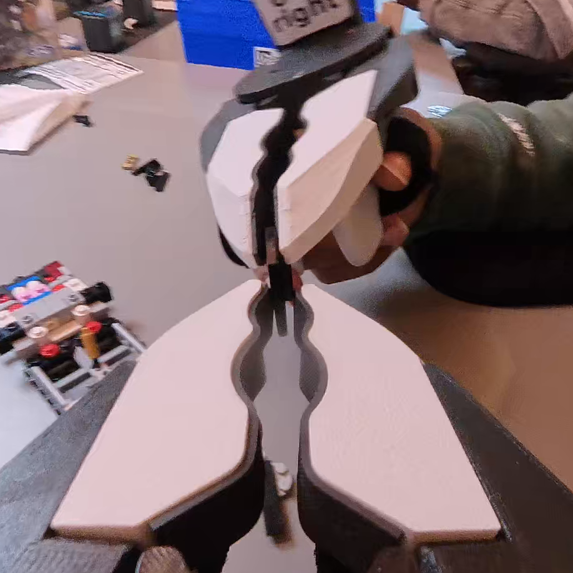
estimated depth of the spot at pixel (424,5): 96.0cm.
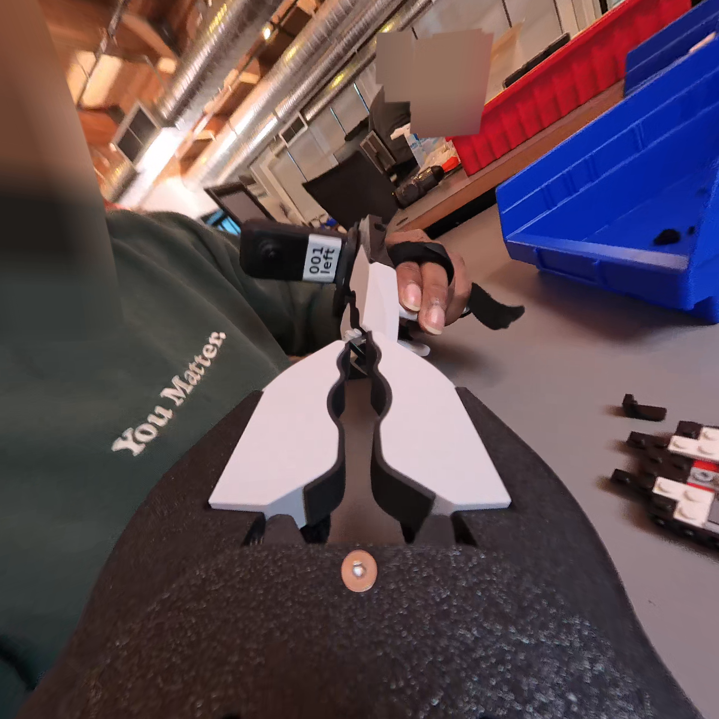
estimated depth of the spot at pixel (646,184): 31.4cm.
